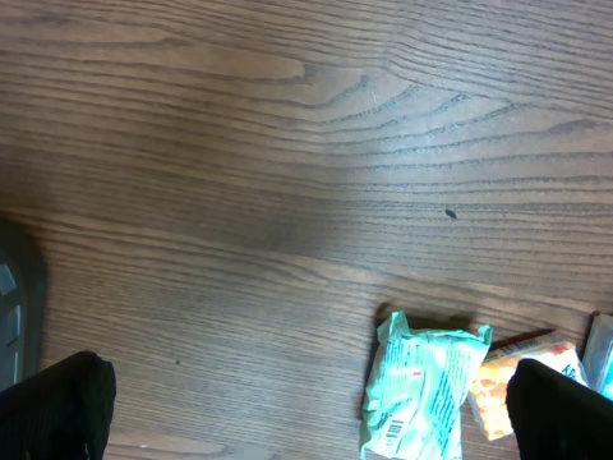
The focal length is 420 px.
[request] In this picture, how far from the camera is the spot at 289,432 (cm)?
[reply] 31.5
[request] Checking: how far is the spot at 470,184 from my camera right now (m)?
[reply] 0.269
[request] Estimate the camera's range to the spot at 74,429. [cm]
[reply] 8.5
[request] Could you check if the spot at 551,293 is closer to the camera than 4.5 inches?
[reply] No.
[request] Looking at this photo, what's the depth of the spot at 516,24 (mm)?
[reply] 246
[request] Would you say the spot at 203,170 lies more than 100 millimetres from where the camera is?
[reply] Yes.
